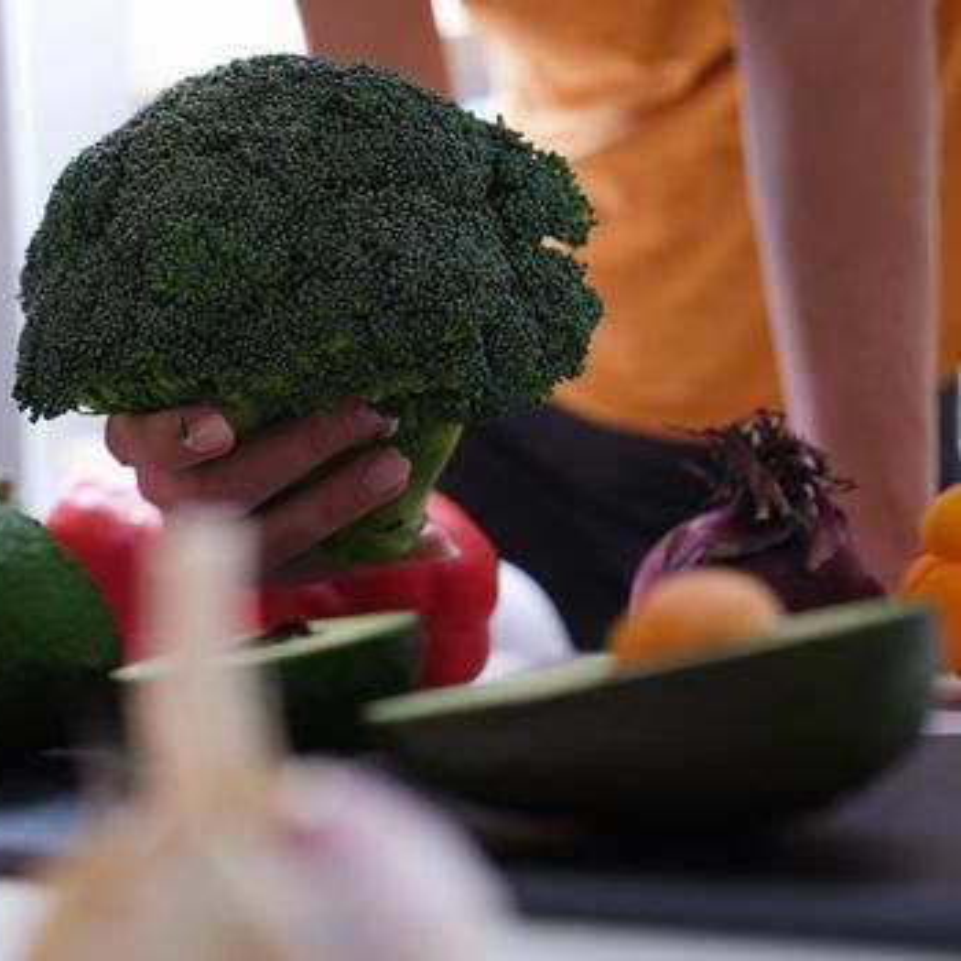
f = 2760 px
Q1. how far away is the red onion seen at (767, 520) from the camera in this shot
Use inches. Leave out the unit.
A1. 29.2

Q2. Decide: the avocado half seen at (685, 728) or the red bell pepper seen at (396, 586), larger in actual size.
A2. red bell pepper

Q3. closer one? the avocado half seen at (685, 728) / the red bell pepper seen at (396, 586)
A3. avocado half

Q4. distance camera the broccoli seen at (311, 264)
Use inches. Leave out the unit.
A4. 27.7

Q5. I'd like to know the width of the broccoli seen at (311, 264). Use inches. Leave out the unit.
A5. 5.6

